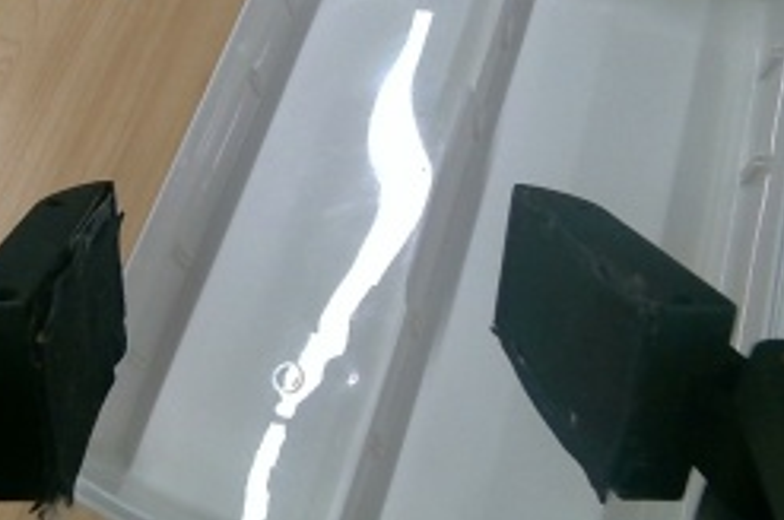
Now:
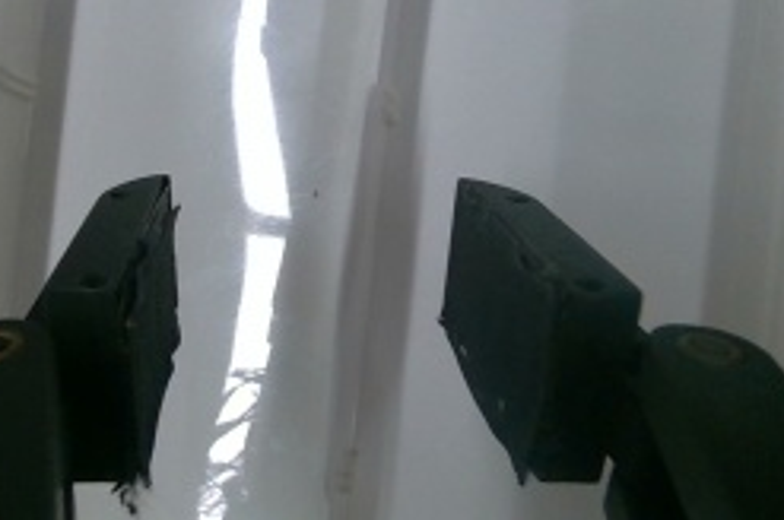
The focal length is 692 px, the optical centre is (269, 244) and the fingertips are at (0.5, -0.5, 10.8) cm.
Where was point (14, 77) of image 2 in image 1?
[257, 76]
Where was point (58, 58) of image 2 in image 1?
[282, 78]
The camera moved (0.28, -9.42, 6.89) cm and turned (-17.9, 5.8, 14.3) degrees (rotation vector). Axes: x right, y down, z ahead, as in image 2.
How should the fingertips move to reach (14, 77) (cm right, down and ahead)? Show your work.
Same point in image 1: (257, 76)
Lens distortion: small
With the camera's turn undone = (257, 76) rotated by (17.9, -5.8, -14.3) degrees = (103, -162)
Disparity in y = -162 − 77 = -239 px
Pixels from centre = -162 − 244 = -406 px
Depth = (focal length × move down − pixels from centre × move ahead) / disparity = (692 × (-9.42) − (-406) × 6.89) / (-239) = (-6518.64 − (-2797.34)) / (-239) = -3721.3 / (-239) = 15.6 cm
Right of the camera = (x − centre x) × depth / focal length = (14 − 269) × 15.6 / 692 = -5.7 cm
Down from the camera = (y − centre y) × depth / focal length = (77 − 244) × 15.6 / 692 = -3.8 cm
From the fingertips = (right, down, depth) − fingertips = (-5.7, -3.8, 15.6) − (0.5, -0.5, 10.8) = (-6.2, -3.3, 4.8) cm
Between the fingers? no
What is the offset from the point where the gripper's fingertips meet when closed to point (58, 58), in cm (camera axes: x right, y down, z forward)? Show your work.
Same point in image 1: (282, 78)
Lens distortion: small
With the camera's turn undone = (282, 78) rotated by (17.9, -5.8, -14.3) degrees = (132, -166)
Disparity in y = -166 − 58 = -224 px
Pixels from centre = -166 − 244 = -410 px
Depth = (focal length × move down − pixels from centre × move ahead) / disparity = (692 × (-9.42) − (-410) × 6.89) / (-224) = (-6518.64 − (-2824.9)) / (-224) = -3693.74 / (-224) = 16.5 cm
Right of the camera = (x − centre x) × depth / focal length = (58 − 269) × 16.5 / 692 = -5.0 cm
Down from the camera = (y − centre y) × depth / focal length = (58 − 244) × 16.5 / 692 = -4.4 cm
From the fingertips = (right, down, depth) − fingertips = (-5.0, -4.4, 16.5) − (0.5, -0.5, 10.8) = (-5.5, -3.9, 5.7) cm
Between the fingers? no
